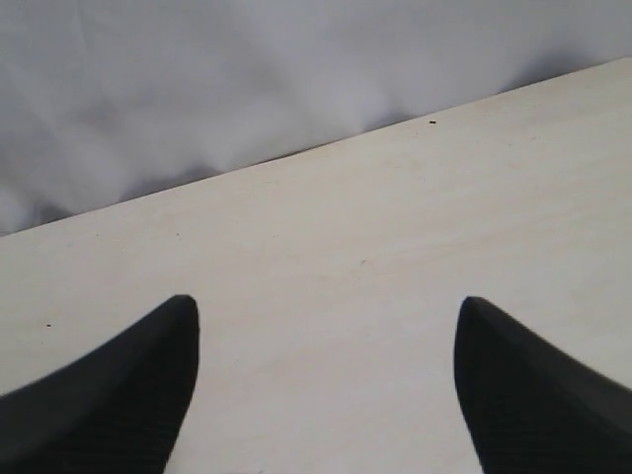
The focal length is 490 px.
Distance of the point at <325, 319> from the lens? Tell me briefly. 404 millimetres, roughly.
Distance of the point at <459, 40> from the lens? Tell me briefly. 463 millimetres, roughly.
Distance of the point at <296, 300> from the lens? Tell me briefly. 424 millimetres, roughly.
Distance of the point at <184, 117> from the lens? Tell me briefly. 503 millimetres, roughly.
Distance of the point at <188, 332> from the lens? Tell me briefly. 111 millimetres, roughly.
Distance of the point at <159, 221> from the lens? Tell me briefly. 541 millimetres, roughly.
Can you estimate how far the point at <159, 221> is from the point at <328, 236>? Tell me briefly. Approximately 203 millimetres.
